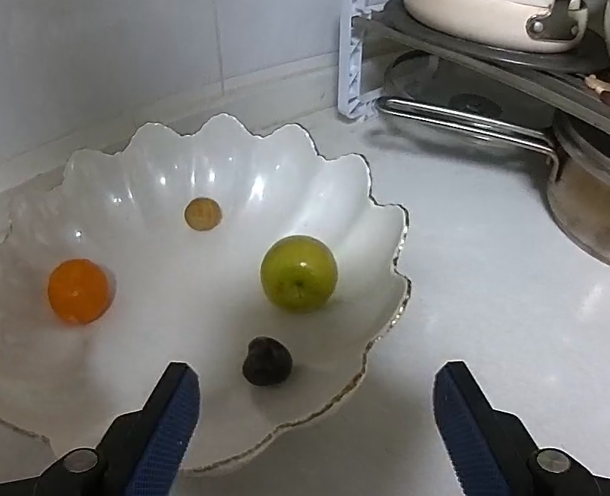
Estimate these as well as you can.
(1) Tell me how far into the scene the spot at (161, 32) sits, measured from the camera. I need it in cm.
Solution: Approximately 37.1 cm
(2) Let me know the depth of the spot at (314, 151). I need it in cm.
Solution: Approximately 33.6 cm
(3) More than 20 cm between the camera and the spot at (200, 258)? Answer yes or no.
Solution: Yes
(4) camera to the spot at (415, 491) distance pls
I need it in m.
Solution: Approximately 0.217 m
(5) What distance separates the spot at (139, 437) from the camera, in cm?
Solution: Approximately 8.2 cm
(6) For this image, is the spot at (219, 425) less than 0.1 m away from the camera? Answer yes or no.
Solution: No
